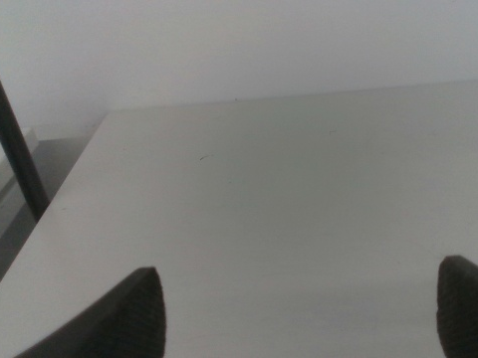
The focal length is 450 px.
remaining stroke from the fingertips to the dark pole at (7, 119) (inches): 11.1
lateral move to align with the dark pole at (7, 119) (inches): left by 9.6
